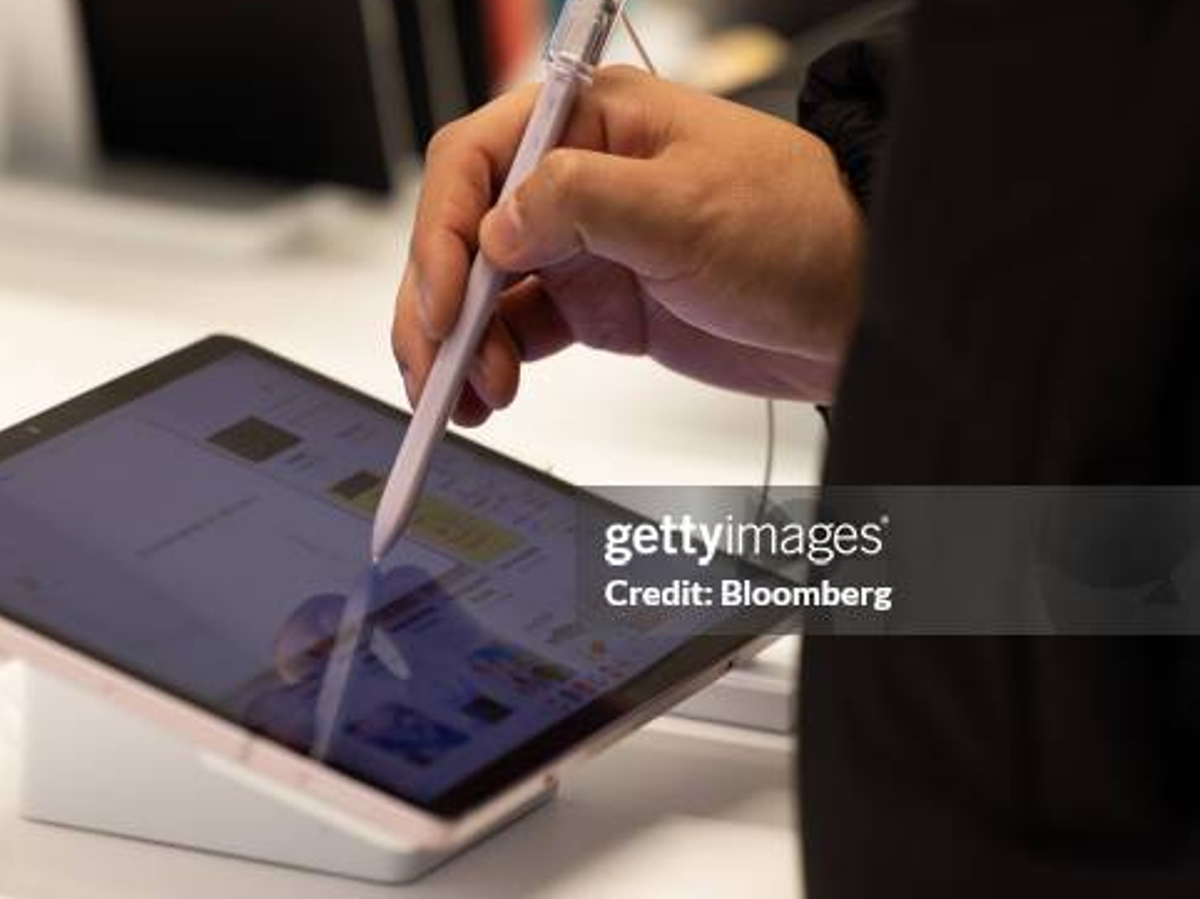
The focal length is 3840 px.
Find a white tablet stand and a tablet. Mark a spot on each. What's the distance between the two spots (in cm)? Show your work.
White tablet stand: at (185, 795), depth: about 87.4 cm
Tablet: at (282, 583), depth: about 88.1 cm
Difference in the image plane: about 5.3 cm
Depth difference = 88.1 - 87.4 = 0.7 cm
Total distance = sqrt(difference in the image plane^2 + depth difference^2) = sqrt(5.3^2 + 0.7^2) = 5.3 cm
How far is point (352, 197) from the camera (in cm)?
132.1
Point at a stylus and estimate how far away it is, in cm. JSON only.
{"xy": [486, 280], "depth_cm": 91.4}
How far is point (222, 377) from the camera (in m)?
0.955
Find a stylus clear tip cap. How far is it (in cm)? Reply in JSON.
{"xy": [588, 13], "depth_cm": 90.4}
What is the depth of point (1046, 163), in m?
0.727
